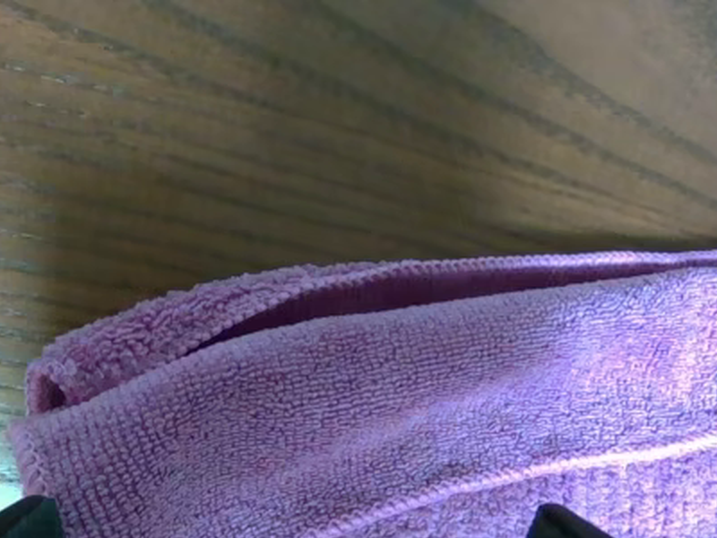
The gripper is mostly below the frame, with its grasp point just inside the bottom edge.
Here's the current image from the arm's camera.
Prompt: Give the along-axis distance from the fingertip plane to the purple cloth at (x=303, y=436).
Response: Moving straight along its axis, the tool tip reaches the level of the purple cloth at (x=303, y=436) after 30 mm.

